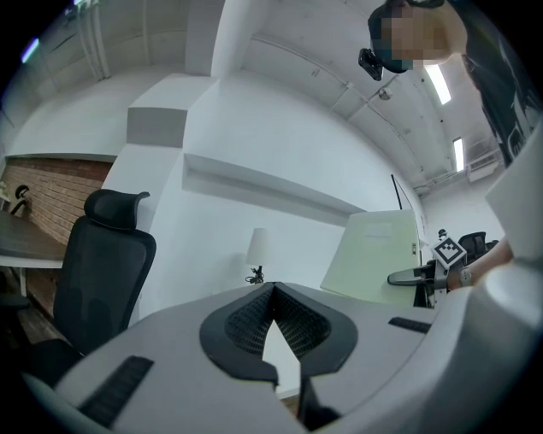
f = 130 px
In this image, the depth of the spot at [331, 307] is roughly 0.06 m.
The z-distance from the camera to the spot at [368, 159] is 1.56 m.
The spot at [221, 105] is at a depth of 0.81 m.
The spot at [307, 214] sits 1.01 m from the camera.
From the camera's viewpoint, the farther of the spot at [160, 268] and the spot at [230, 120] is the spot at [230, 120].
